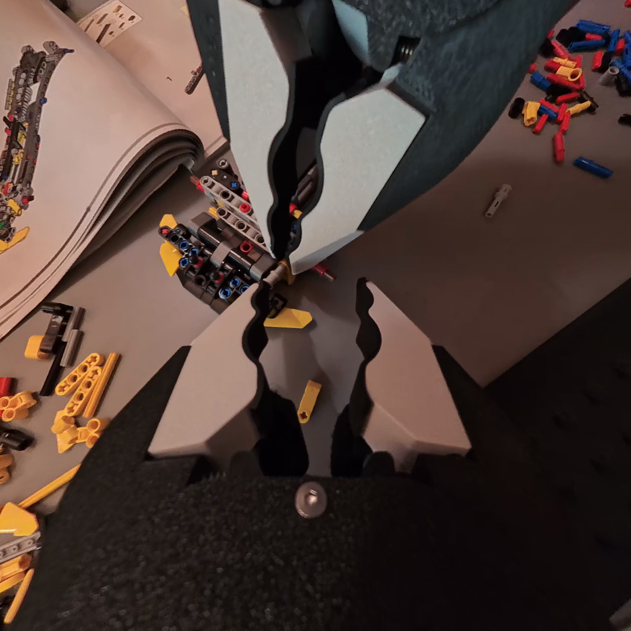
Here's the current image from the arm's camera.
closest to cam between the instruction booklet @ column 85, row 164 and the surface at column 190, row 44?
The instruction booklet @ column 85, row 164 is nearer the lens.

